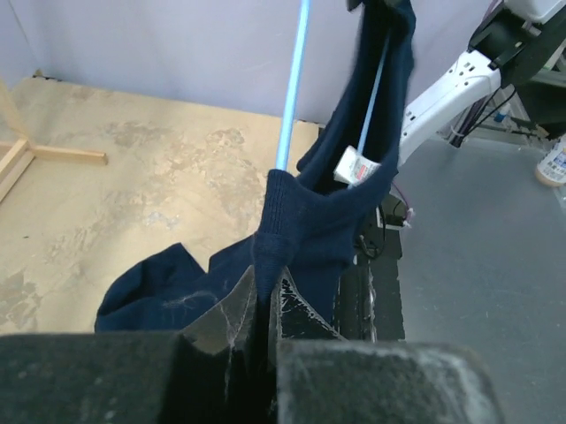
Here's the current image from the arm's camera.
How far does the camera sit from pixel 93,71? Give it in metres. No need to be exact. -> around 0.83 m
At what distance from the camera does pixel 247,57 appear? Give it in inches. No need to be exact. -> around 30 in
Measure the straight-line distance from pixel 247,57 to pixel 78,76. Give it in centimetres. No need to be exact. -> around 44 cm
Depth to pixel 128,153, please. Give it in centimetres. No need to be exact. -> around 69 cm
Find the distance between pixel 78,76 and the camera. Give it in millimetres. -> around 848 mm
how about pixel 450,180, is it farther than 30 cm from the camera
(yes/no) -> yes
